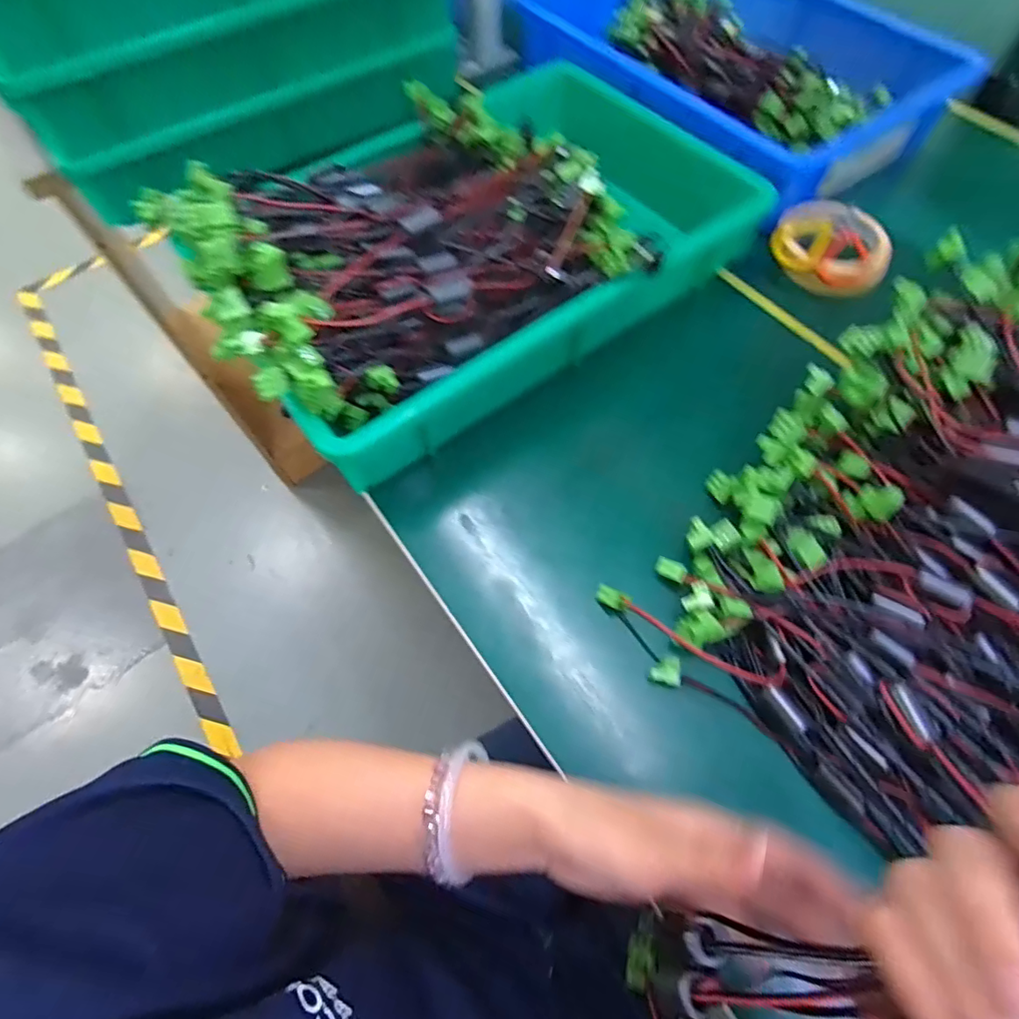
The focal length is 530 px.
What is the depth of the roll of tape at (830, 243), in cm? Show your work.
Edges: (769, 248), (893, 248)
Physical span ≈ 11.5 cm
Span in pixels = 893 - 769 = 124 px
Depth = focal length × physical span / span in pixels = 530 × 11.5 / 124 = 49.2 cm
